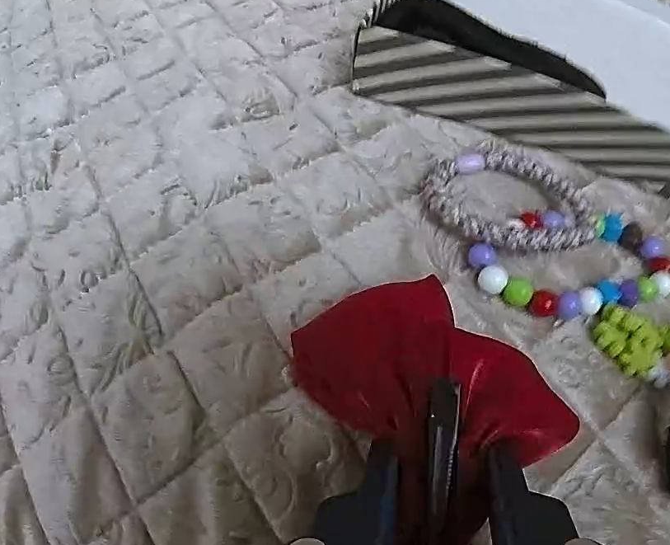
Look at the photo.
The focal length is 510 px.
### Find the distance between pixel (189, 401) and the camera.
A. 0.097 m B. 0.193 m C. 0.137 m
C

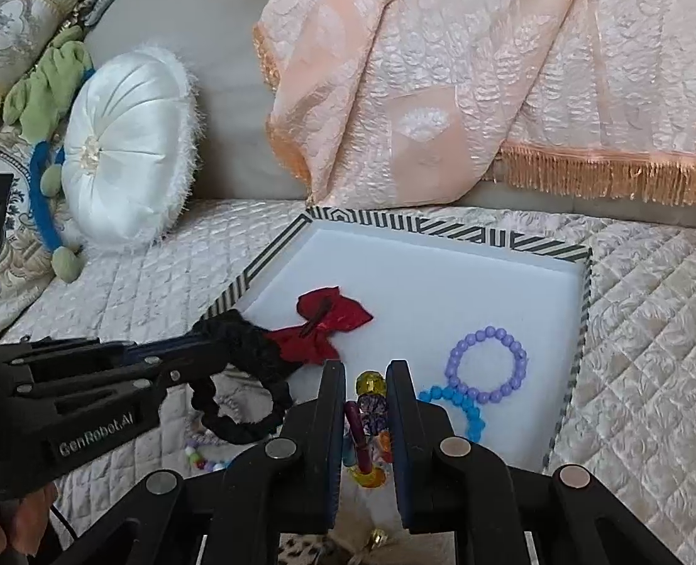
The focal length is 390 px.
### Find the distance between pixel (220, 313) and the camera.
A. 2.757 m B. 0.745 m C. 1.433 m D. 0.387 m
D

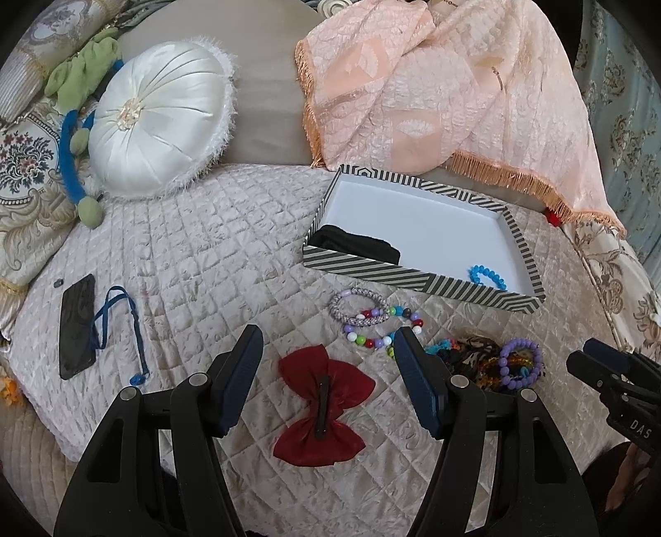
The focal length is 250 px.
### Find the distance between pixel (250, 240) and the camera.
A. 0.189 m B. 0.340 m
B

